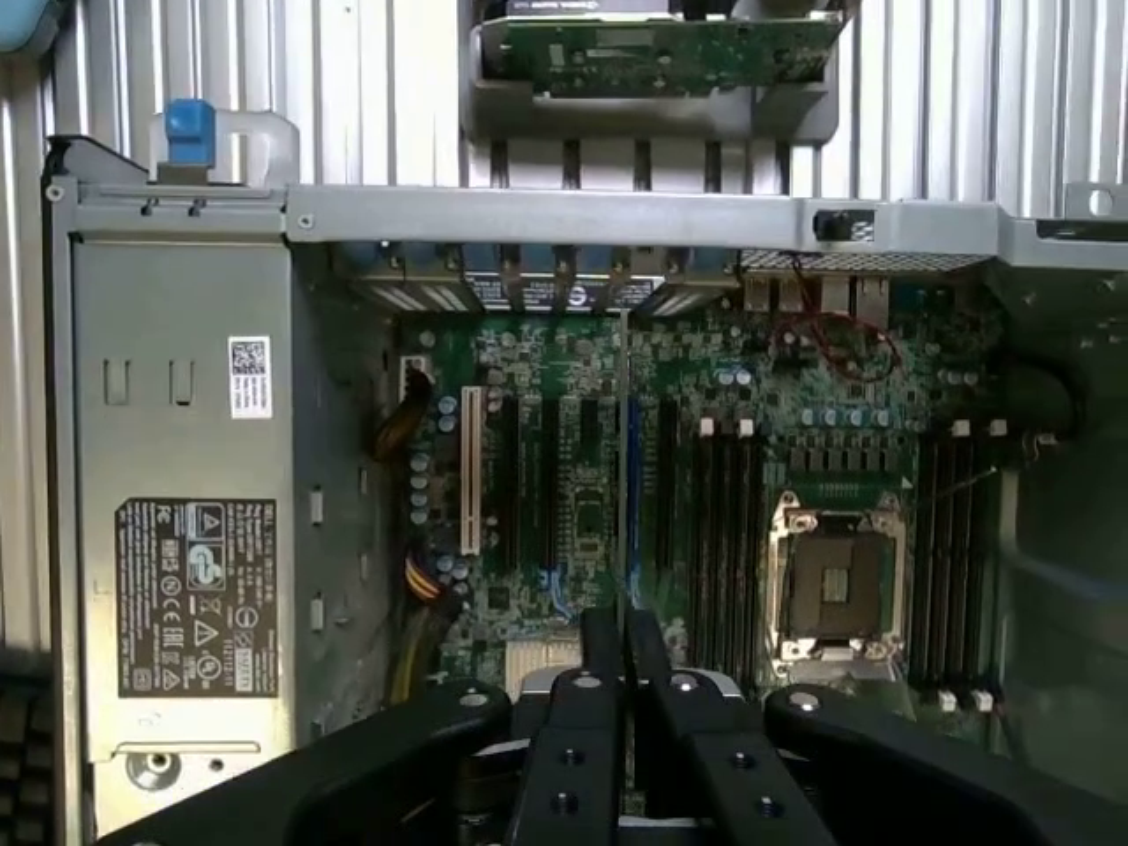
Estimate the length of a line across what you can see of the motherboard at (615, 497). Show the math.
Actual size ≈ 30.2 cm
Endpoints: (404, 497), (966, 497)
Size in the image = 966 - 404 = 562 px
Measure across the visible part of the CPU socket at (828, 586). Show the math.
Actual size ≈ 7.7 cm
Endpoints: (767, 586), (905, 588)
Size in the image = √((905 - 767)² + (588 - 586)²) = 138 px
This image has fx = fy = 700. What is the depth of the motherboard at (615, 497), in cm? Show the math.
Distance = focal length · actual size / size in the image = 700 · 30.2 / 562 = 37.6 cm
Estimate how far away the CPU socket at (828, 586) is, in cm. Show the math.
Distance = focal length · actual size / size in the image = 700 · 7.7 / 138 = 39.1 cm
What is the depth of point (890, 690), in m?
0.38
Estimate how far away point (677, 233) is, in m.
0.21
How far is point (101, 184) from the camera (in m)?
0.21
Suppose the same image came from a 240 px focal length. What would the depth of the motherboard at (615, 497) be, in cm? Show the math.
Distance = focal length · actual size / size in the image = 240 · 30.2 / 562 = 12.9 cm
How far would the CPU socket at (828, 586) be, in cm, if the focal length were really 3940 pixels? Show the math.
Distance = focal length · actual size / size in the image = 3940 · 7.7 / 138 = 219.8 cm
